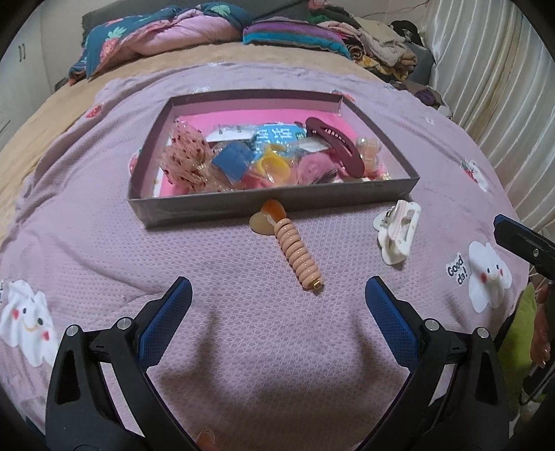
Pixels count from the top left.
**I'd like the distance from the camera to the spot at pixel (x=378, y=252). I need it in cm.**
The camera is separated from the spot at pixel (x=378, y=252) by 18.8 cm.

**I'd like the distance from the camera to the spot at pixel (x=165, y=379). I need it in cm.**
The camera is separated from the spot at pixel (x=165, y=379) by 10.4 cm.

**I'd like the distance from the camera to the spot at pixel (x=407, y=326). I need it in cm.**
The camera is separated from the spot at pixel (x=407, y=326) by 6.6 cm.

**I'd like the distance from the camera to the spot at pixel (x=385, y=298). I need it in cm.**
The camera is separated from the spot at pixel (x=385, y=298) by 8.7 cm.

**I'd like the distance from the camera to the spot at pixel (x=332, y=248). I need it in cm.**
The camera is separated from the spot at pixel (x=332, y=248) by 18.4 cm.

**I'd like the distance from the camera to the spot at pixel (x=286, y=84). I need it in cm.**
The camera is separated from the spot at pixel (x=286, y=84) by 41.4 cm.

